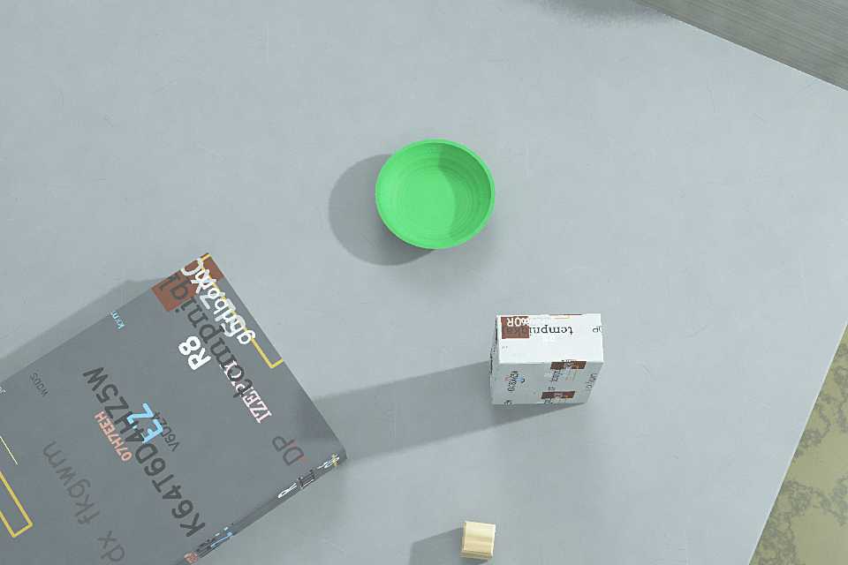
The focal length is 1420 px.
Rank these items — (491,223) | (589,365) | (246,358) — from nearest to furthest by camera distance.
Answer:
(589,365) < (246,358) < (491,223)

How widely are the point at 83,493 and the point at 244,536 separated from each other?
109 millimetres

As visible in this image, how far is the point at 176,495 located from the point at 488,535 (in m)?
0.205

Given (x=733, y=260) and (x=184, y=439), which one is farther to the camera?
(x=733, y=260)

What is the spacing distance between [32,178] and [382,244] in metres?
0.261

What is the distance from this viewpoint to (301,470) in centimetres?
92.9

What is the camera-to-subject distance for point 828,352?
990mm

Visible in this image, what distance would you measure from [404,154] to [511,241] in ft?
0.327

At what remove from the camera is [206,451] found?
0.933 m

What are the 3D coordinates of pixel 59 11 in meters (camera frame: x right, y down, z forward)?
(-0.278, -0.207, 1.082)

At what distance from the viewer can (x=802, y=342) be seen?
99.2 centimetres

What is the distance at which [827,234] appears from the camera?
1021 mm

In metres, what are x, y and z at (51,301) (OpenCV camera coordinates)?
(-0.262, 0.013, 1.000)

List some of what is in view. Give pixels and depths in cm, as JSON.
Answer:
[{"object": "bowl", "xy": [435, 193], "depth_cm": 102.6}, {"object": "block", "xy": [478, 540], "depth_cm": 92.3}]

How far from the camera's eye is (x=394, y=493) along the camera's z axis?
95.4 centimetres

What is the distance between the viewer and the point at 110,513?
3.014 ft

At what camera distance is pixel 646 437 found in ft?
3.176

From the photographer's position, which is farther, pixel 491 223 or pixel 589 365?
pixel 491 223
